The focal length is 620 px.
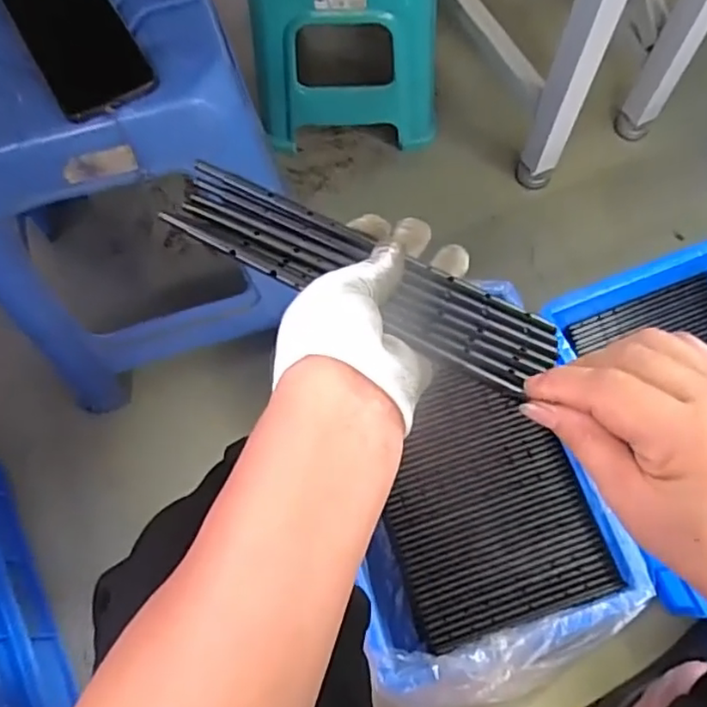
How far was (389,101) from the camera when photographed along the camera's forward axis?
0.92 m

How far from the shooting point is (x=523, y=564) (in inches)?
27.02

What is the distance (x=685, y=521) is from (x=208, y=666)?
0.20 meters

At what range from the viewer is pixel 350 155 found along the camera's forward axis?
3.341 feet

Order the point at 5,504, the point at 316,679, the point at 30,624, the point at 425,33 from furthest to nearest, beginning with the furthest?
the point at 425,33
the point at 5,504
the point at 30,624
the point at 316,679

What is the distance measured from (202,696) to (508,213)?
853mm

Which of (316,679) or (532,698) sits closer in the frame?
(316,679)

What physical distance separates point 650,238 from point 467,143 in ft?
1.10

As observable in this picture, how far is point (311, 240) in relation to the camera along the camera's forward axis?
35.3 cm

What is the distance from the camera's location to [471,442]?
28.35 inches

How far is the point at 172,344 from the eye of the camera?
30.20 inches

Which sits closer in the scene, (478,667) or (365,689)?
(365,689)

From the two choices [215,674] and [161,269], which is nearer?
[215,674]

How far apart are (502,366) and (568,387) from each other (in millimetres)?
71

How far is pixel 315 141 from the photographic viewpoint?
1.03m

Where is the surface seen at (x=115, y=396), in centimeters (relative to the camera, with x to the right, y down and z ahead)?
(-30.1, 5.5, 79.6)

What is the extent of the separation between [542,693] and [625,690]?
0.09 meters

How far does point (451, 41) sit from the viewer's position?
0.99 metres

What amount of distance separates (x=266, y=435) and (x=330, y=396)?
0.03 metres

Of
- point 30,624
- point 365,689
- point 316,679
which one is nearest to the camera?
point 316,679

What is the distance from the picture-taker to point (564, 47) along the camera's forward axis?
2.545ft

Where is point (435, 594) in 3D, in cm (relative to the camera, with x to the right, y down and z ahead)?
(9.1, 27.1, 68.3)

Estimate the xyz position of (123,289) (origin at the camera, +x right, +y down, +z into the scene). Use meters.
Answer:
(-0.346, -0.096, 0.953)
